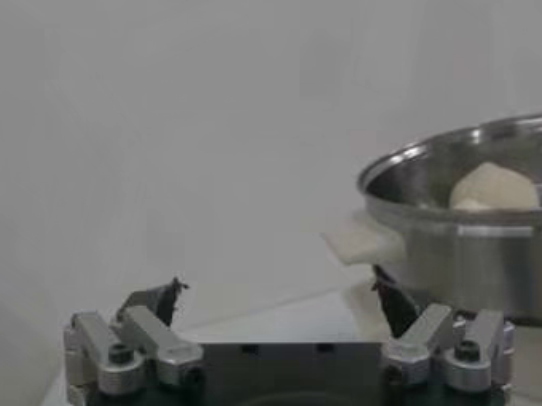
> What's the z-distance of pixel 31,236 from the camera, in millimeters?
700 mm
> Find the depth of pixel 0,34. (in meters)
0.631 m
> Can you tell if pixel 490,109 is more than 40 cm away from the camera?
yes
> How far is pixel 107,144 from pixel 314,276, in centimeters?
34.1 cm
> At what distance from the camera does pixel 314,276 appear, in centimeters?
76.0 cm
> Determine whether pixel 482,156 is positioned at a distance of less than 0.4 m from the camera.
no
